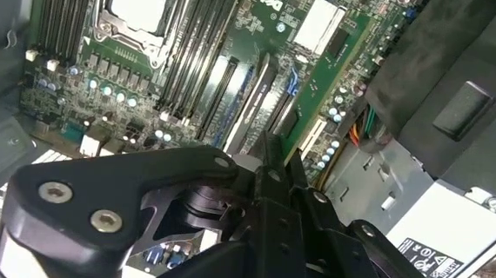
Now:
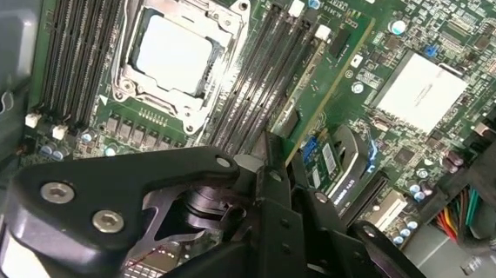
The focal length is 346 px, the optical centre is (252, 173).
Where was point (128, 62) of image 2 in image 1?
[105, 8]
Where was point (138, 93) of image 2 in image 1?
[114, 33]
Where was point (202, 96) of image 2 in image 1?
[162, 35]
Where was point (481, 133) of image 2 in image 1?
[378, 63]
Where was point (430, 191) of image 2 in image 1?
[344, 113]
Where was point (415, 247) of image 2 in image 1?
[339, 163]
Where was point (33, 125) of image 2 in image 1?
[32, 59]
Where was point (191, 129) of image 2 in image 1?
[155, 63]
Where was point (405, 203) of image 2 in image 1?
[325, 123]
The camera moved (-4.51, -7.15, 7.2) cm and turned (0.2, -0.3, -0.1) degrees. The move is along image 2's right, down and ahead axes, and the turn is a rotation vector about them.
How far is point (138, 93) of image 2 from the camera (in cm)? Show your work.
Same point in image 1: (114, 33)
Lens distortion: small
With the camera's turn undone = (114, 33) rotated by (-0.2, 0.3, 0.1) degrees = (117, 34)
Disparity in y = 34 - 93 = -59 px
Pixels from centre = 34 - 173 = -139 px
Depth = (focal length * move down - pixels from centre * move ahead) / disparity = (346 * (-7.15) - (-139) * 7.2) / (-59) = (-2473.9 - (-1000.8)) / (-59) = -1473.1 / (-59) = 25.0 cm
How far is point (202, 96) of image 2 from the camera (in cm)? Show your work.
Same point in image 1: (162, 35)
Lens distortion: small
With the camera's turn undone = (162, 35) rotated by (-0.2, 0.3, 0.1) degrees = (164, 36)
Disparity in y = 36 - 96 = -60 px
Pixels from centre = 36 - 173 = -137 px
Depth = (focal length * move down - pixels from centre * move ahead) / disparity = (346 * (-7.15) - (-137) * 7.2) / (-60) = (-2473.9 - (-986.4)) / (-60) = -1487.5 / (-60) = 24.8 cm
